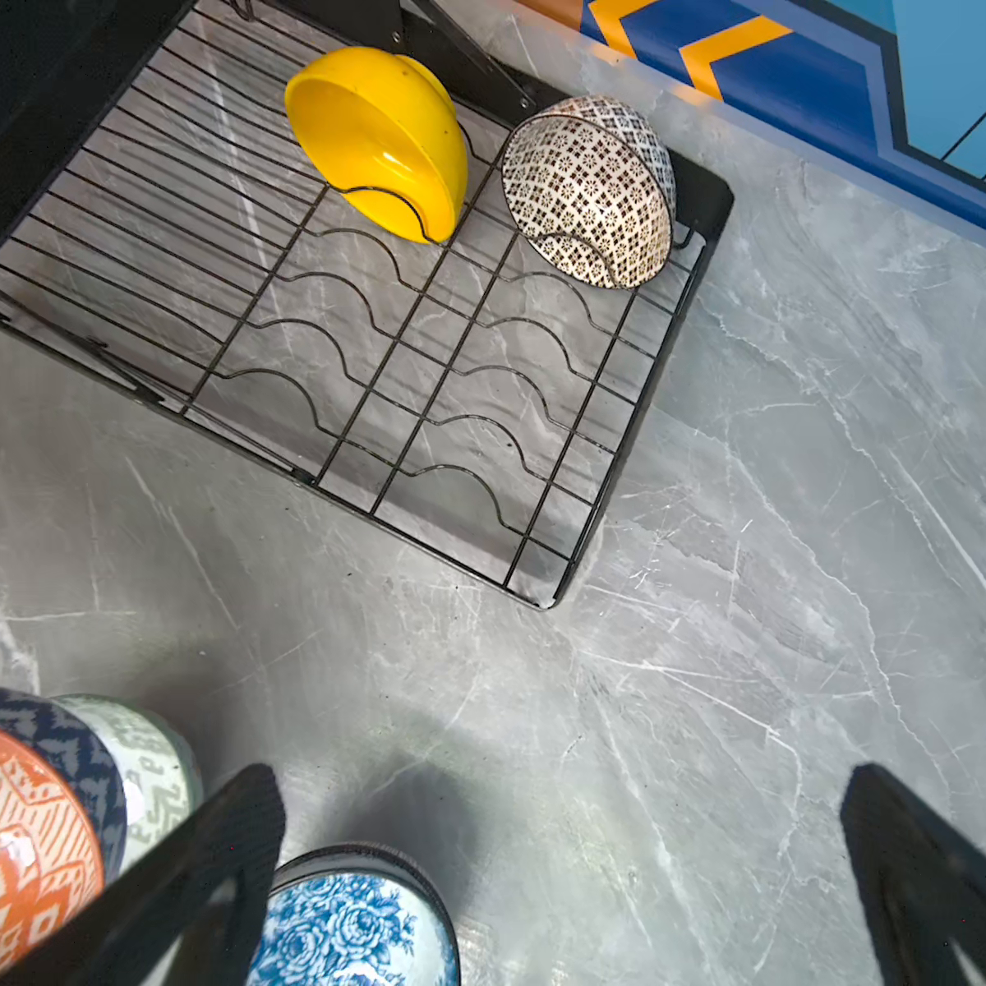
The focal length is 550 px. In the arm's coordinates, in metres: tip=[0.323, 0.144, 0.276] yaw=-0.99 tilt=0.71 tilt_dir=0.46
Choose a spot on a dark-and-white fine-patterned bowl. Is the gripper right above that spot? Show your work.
Dark-and-white fine-patterned bowl: at (587, 187)
Spot straight below the gripper: (522, 667)
Offset right in the picture ≈ 0.029 m
Offset up in the picture ≈ 0.247 m
Picture right, in the arm's axes = (cos(yaw), sin(yaw)) = (cos(-0.99), sin(-0.99)) = (0.549, -0.836)
Picture up, in the arm's axes = (-sin(yaw), cos(yaw)) = (0.836, 0.549)
Move = offset right × picture right + offset up × picture up = 0.029 × (0.549, -0.836) + 0.247 × (0.836, 0.549) = (0.222, 0.111) m
Goal = tip + move = (0.323, 0.144) + (0.222, 0.111) = (0.545, 0.255) m
Distance to move = √(0.222² + 0.111²) = 0.248 m
Lined up (within 0.02 m)? 0.248 ≥ 0.02, so no
